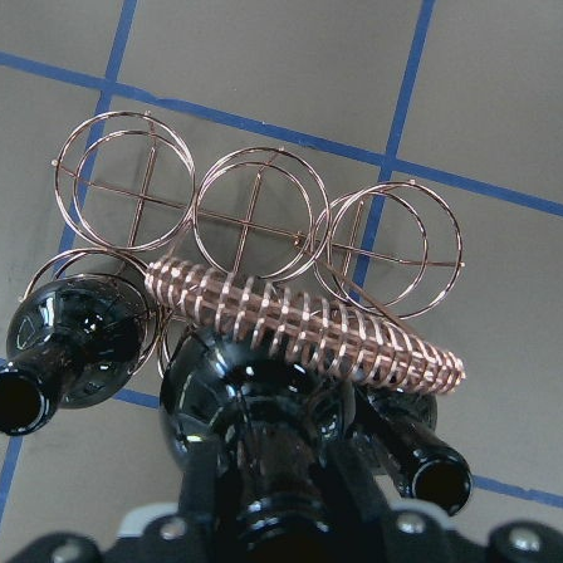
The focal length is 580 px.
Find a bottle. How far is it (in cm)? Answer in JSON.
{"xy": [77, 331], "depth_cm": 28.1}
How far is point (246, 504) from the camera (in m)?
0.12
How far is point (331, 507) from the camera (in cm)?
12.5
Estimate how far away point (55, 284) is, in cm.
31.5
